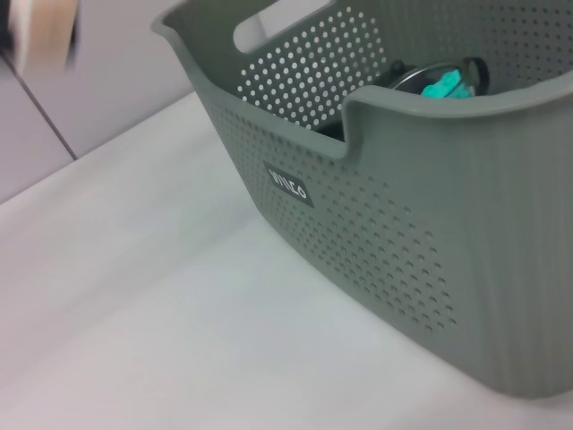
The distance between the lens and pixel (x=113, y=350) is 45.0 cm.
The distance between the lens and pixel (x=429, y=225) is 23.8 cm.
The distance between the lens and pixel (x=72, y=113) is 76.3 cm.
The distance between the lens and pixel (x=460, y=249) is 23.2 cm.
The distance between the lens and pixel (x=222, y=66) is 48.1 cm.
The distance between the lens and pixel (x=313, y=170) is 30.0 cm.
